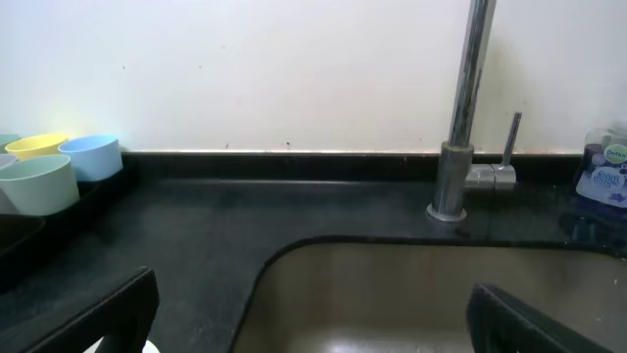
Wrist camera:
For a person standing opposite the camera and facing it, which side of the metal tap is the bottle at (x=602, y=176) on from their point of view, right or left? -> left
Name the side of the bottle at (x=602, y=176) where the metal tap isn't, right or left. -> right
